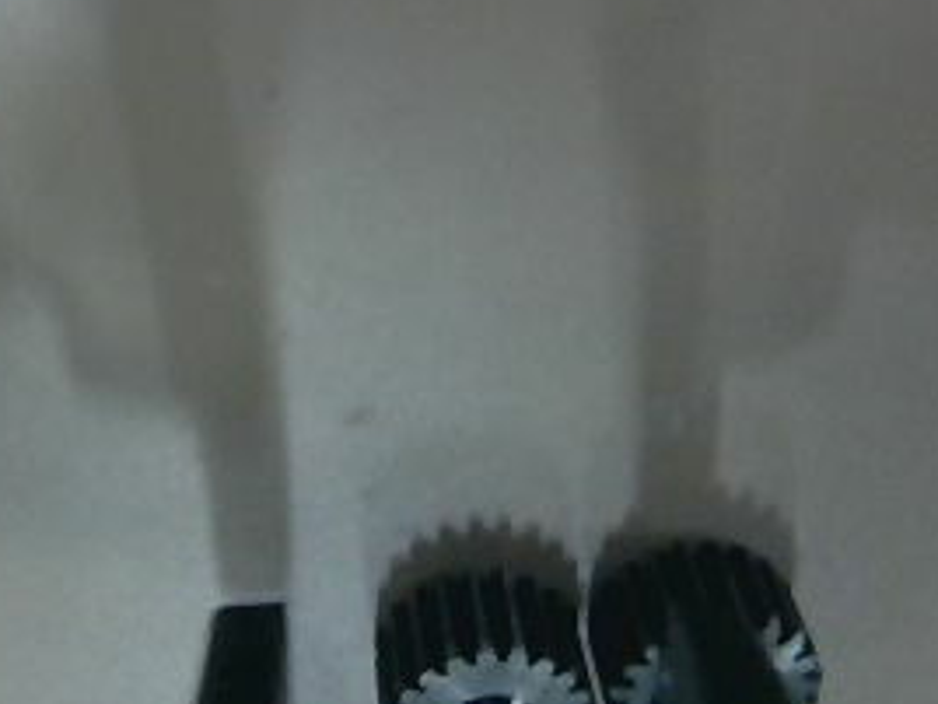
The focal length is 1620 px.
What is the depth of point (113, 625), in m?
0.165
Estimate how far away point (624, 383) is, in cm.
15.6
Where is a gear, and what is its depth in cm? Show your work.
Location: (488, 688)
Edges: (383, 698), (584, 672)
Span in the image = √((584 - 383)² + (698 - 672)²) = 203 px
Real span ≈ 2.0 cm
Depth = focal length × real span / span in the image = 1620 × 2.0 / 203 = 16.0 cm
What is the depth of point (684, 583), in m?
0.162
